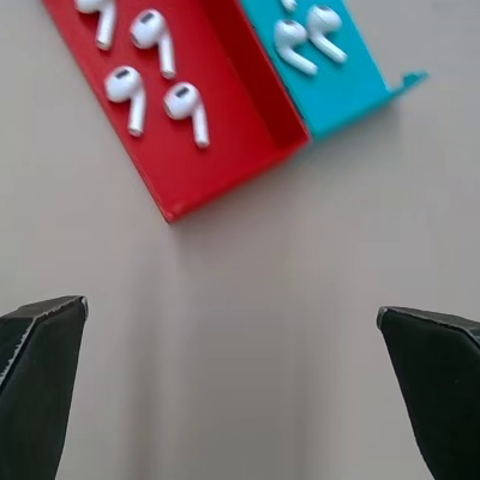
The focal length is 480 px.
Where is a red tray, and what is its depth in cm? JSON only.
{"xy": [253, 120], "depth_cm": 23.3}
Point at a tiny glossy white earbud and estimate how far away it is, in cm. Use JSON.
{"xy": [124, 84], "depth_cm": 21.9}
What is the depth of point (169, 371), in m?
0.23
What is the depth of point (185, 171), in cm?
22.8
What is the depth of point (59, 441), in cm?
8.4
